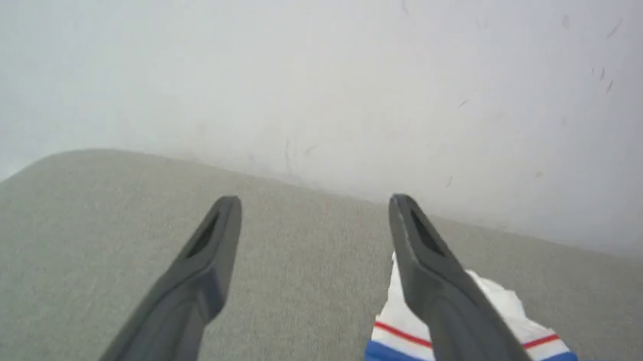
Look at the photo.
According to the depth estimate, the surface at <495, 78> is 50.3 cm from the camera.
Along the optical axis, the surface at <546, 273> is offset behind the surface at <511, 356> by 34.4 cm.
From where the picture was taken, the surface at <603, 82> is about 48.7 cm away.
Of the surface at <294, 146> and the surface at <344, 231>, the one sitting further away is the surface at <294, 146>.
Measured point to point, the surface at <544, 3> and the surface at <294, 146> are 39.6 cm apart.
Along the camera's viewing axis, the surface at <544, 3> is 44.1 cm out.
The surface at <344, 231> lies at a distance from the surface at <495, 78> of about 30.7 cm.
